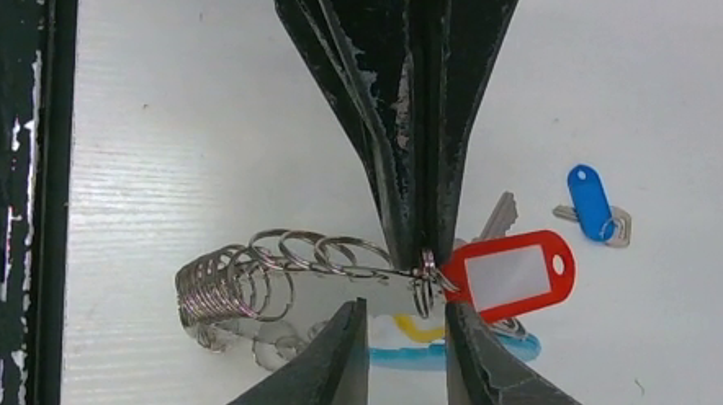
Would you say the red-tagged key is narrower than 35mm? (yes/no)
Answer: yes
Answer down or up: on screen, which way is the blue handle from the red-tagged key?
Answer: up
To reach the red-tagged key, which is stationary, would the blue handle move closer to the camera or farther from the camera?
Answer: closer
